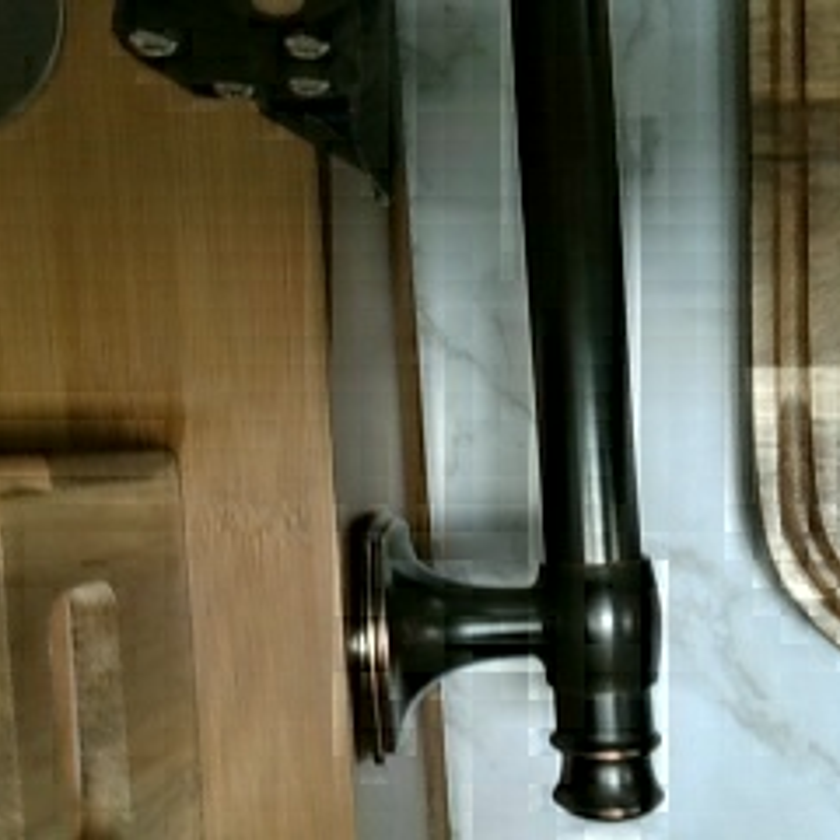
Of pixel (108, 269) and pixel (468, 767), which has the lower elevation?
pixel (468, 767)
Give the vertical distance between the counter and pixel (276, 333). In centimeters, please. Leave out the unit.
12.6
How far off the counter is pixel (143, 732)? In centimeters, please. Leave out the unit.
14.8
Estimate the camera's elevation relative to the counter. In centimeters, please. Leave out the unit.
31.5
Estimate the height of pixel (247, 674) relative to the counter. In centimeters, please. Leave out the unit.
12.6
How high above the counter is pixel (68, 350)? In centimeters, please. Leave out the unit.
12.5
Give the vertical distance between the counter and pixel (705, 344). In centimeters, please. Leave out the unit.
0.0
